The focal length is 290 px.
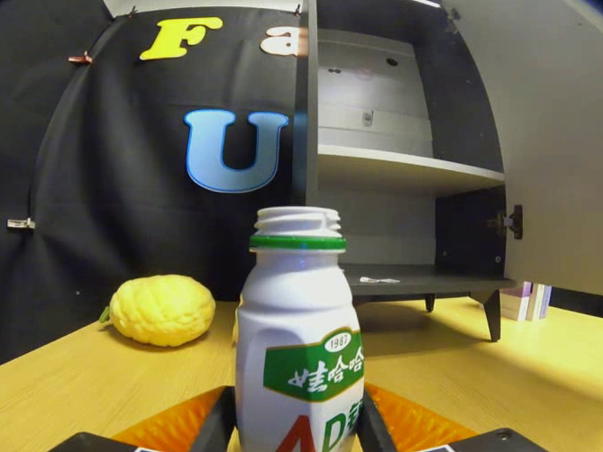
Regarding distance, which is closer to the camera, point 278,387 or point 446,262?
point 278,387

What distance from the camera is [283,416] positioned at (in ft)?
0.263

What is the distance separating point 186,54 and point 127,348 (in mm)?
1047

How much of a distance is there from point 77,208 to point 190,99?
0.528 meters

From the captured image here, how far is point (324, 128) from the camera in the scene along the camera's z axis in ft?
2.234

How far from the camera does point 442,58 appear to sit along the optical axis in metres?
0.590

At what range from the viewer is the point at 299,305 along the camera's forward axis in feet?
0.292

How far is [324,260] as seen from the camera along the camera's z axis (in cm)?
9.9

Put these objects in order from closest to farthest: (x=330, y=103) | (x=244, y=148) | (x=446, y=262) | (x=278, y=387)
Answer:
(x=278, y=387)
(x=446, y=262)
(x=330, y=103)
(x=244, y=148)

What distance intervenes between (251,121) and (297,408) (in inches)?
35.14

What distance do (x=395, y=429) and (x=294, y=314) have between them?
67mm

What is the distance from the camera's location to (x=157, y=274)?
742 mm

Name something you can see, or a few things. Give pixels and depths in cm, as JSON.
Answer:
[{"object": "white bottle", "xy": [298, 357], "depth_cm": 8.3}, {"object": "cabinet", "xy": [401, 167], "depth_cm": 41.7}, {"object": "bumpy yellow fruit", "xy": [163, 310], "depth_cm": 37.9}]

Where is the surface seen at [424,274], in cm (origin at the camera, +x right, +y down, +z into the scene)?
(22.0, 9.3, 47.2)

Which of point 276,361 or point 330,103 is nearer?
point 276,361

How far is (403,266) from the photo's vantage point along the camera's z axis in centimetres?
60.3

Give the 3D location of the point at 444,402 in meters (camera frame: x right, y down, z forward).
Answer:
(0.162, 0.215, 0.232)

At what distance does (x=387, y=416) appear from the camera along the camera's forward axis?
0.090 metres
